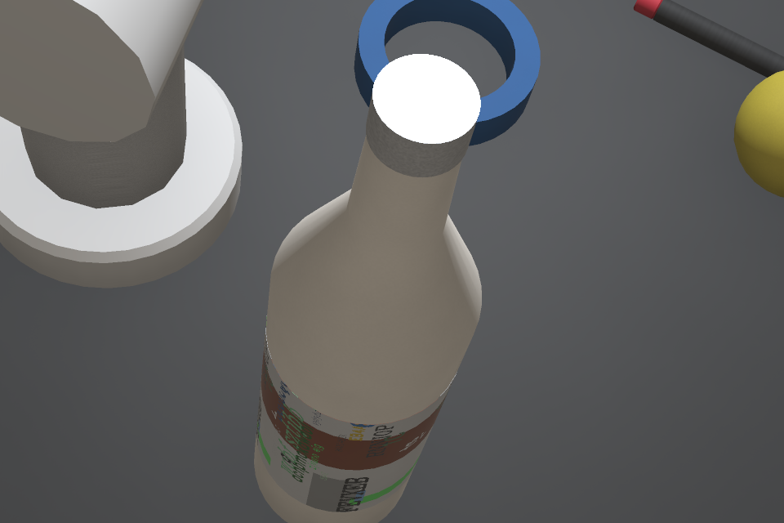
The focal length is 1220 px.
From the lens, the bottle at (371, 309) is about 39.6 centimeters away.
The surface at (757, 369) appears at a camera distance of 65.2 centimeters.
The z-distance from the camera to the surface at (361, 166) is 36.1 centimeters.
Of the surface at (251, 350) and the surface at (510, 73), the one sitting further away is the surface at (510, 73).
Straight-line distance, the surface at (287, 228) to the bottle at (371, 309): 26.6 centimeters.
